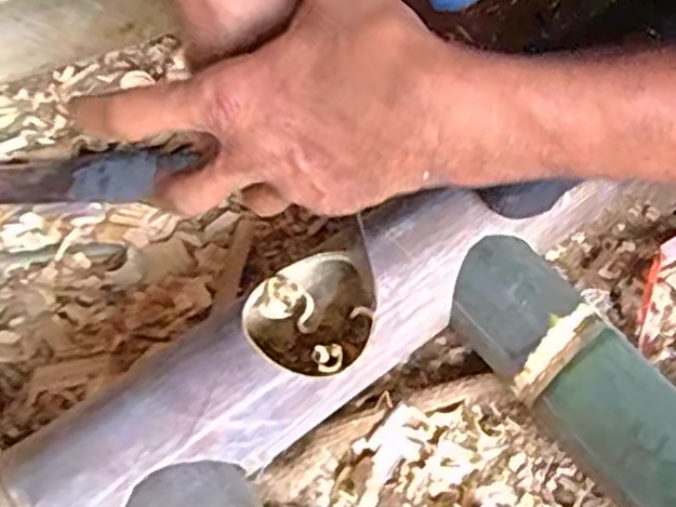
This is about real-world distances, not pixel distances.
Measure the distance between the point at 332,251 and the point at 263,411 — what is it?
96 millimetres

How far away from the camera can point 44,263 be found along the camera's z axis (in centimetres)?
51.2

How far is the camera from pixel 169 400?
38.9 centimetres

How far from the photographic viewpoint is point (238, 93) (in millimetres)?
320

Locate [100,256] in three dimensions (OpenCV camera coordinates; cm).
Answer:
(-14.6, 0.1, 51.4)

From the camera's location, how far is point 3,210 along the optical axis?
1.730 ft

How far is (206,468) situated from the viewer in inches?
15.20

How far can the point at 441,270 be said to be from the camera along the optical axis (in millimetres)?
427

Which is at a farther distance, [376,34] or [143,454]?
[143,454]

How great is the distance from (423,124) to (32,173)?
0.344 meters

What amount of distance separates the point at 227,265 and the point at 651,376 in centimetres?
26.1

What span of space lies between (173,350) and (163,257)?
116mm

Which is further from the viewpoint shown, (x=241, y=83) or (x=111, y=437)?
(x=111, y=437)

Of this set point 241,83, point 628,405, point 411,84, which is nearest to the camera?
point 411,84

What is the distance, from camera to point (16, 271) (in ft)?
1.675

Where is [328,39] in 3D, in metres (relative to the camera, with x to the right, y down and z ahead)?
(-0.003, -0.084, 0.306)

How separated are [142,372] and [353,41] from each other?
0.658ft

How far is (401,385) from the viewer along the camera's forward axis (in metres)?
0.466

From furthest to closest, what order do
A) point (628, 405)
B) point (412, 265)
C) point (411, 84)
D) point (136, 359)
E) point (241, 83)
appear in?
point (136, 359)
point (412, 265)
point (628, 405)
point (241, 83)
point (411, 84)

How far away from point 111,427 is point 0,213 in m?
0.207

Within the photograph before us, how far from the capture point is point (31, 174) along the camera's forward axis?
542mm

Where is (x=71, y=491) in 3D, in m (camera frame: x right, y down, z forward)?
(-0.117, 0.106, 0.373)

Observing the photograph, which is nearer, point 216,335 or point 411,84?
point 411,84
